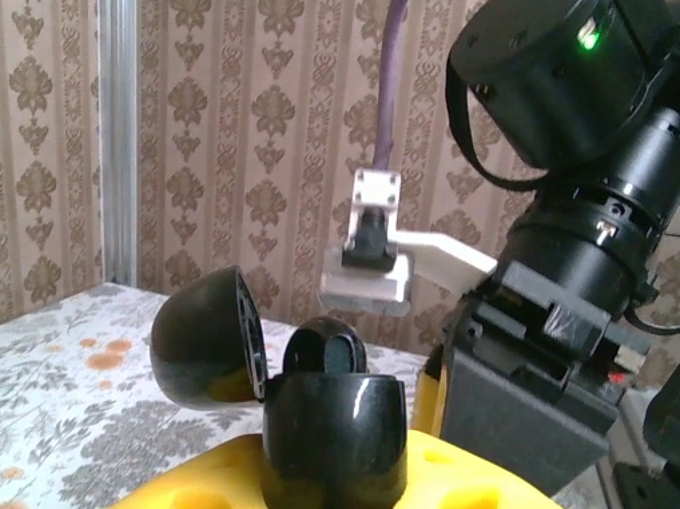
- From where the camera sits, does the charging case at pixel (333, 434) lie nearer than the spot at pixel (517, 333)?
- yes
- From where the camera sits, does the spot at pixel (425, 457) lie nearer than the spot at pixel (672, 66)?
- yes
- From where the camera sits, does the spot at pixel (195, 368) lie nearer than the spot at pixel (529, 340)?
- yes
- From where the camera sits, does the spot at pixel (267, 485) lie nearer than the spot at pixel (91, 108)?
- yes
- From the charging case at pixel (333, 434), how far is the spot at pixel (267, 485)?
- 1.2 cm
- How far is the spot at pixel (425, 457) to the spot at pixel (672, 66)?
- 21.2 cm
